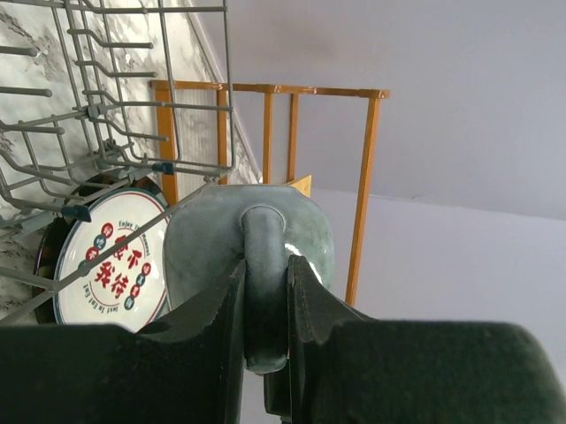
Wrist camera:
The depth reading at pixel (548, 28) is 45.0 cm.
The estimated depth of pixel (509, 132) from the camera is 61.5 cm.
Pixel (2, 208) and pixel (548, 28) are 65.9 cm apart.
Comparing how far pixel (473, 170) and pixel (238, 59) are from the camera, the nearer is pixel (238, 59).
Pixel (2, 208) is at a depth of 30.5 cm.
